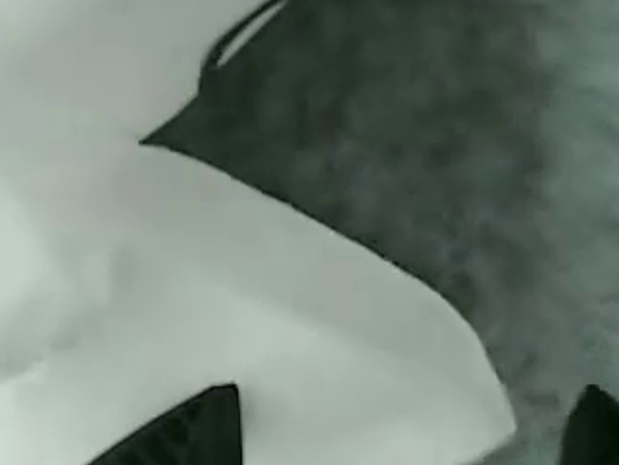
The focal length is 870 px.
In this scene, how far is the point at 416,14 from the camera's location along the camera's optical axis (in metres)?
0.139

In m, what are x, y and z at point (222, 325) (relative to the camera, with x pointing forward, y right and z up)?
(0.151, -0.015, -0.016)

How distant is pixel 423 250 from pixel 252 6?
0.049m

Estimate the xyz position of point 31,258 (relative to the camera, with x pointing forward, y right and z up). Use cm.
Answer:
(14.9, -4.8, -0.4)

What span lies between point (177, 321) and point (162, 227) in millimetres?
17

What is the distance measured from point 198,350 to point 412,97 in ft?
0.186

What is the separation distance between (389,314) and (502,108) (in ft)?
0.129

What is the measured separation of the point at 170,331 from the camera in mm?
152

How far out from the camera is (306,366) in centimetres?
15.1

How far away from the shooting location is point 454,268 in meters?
0.149

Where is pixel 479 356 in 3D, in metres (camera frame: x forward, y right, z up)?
(0.152, 0.030, -0.022)

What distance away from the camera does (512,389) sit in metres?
0.154

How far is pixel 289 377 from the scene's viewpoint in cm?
15.1

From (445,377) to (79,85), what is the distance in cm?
8.0

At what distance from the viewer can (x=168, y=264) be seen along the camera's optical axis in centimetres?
15.0

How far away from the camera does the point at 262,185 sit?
0.146 meters

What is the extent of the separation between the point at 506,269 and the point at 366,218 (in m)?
0.026

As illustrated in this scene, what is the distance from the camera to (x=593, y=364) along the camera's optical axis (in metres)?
0.153
